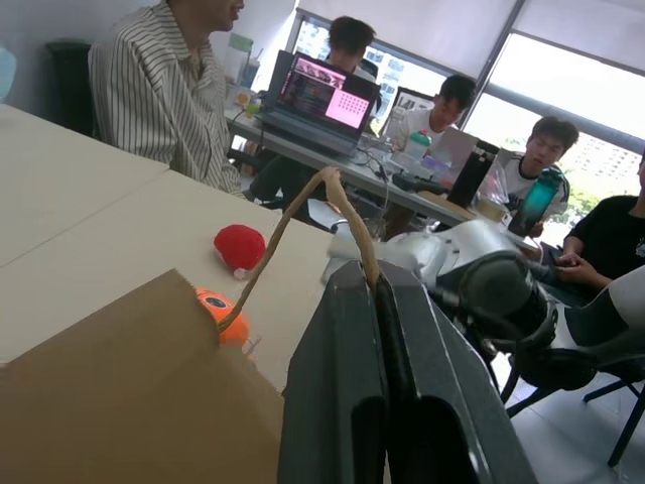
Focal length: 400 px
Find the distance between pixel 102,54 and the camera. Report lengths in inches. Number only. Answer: 35.4
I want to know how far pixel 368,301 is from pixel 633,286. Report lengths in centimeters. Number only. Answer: 36.5
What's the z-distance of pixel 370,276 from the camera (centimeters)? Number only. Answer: 8.3
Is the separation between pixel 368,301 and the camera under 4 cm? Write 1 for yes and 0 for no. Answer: 0
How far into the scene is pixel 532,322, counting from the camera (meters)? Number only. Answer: 0.316
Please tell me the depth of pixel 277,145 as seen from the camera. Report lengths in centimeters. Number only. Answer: 99.8
